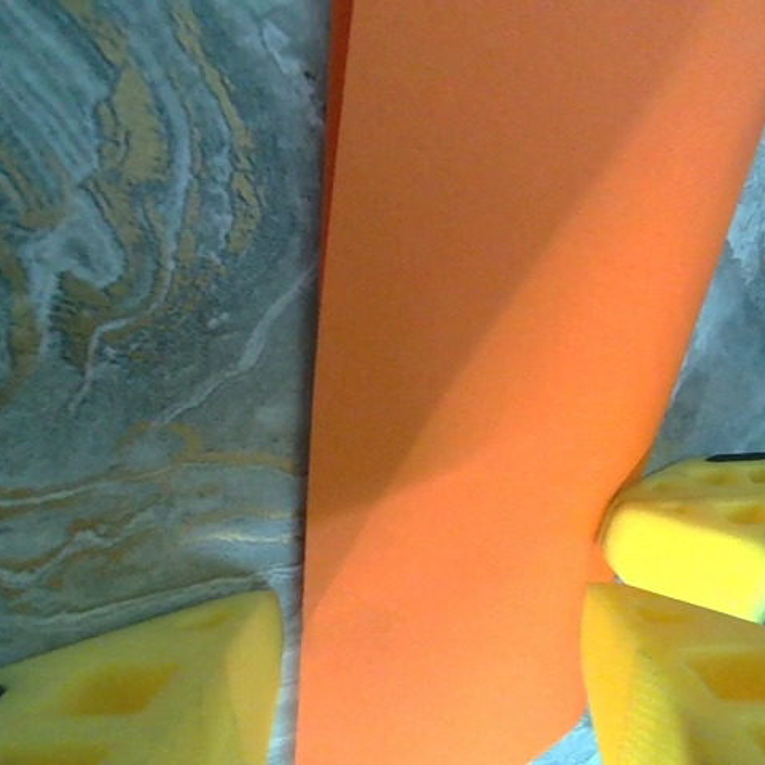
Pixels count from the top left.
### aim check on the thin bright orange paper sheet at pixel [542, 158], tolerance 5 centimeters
No

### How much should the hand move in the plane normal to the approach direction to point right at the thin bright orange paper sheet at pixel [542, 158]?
1.7 centimeters right; 6.2 centimeters up

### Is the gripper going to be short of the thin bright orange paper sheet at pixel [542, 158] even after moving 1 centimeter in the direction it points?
Yes

